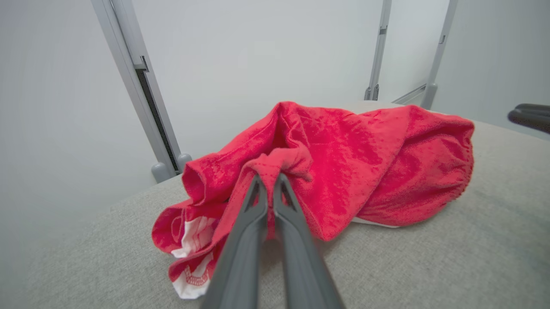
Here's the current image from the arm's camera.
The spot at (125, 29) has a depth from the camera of 42.7 cm.
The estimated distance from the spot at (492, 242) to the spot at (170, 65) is 64.8 cm.
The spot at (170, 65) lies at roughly 50.6 cm from the camera.
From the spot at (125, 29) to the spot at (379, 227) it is 58.8 cm.
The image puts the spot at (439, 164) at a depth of 18.7 cm.
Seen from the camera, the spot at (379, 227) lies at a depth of 20.9 cm.
